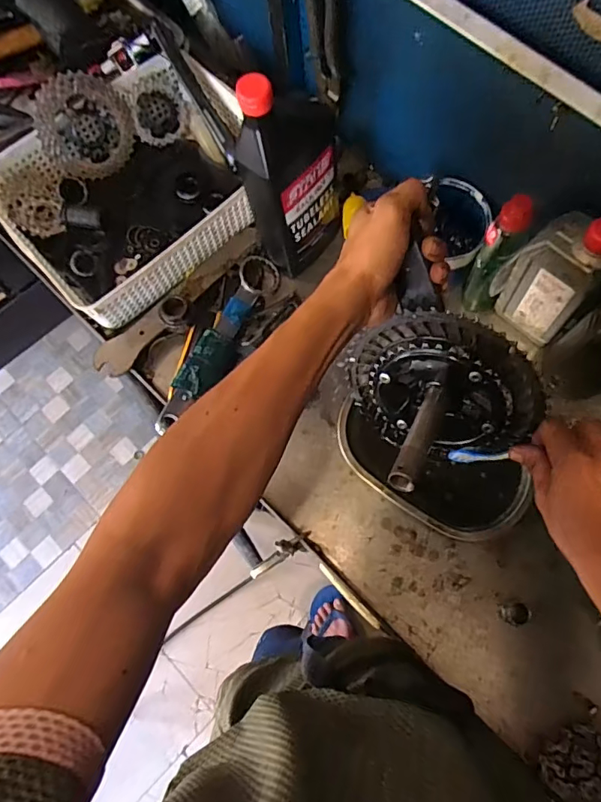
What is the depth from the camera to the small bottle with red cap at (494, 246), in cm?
55.4
